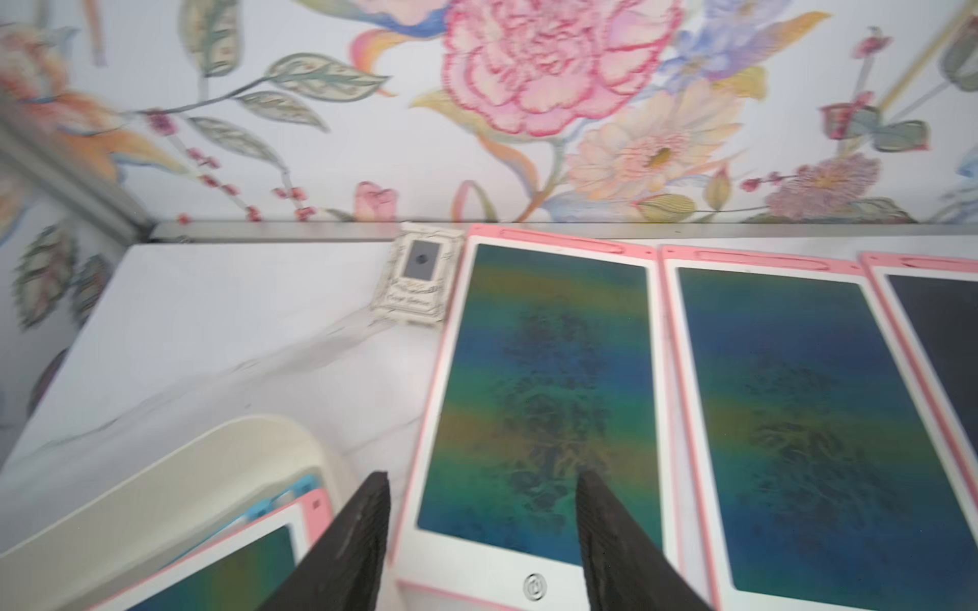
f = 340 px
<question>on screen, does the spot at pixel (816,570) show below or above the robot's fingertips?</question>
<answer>below</answer>
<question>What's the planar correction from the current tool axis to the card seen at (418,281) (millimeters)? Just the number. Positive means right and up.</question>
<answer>(-59, -38)</answer>
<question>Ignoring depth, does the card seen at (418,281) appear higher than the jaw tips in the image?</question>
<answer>yes</answer>
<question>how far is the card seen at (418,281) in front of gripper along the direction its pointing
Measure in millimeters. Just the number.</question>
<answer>219</answer>
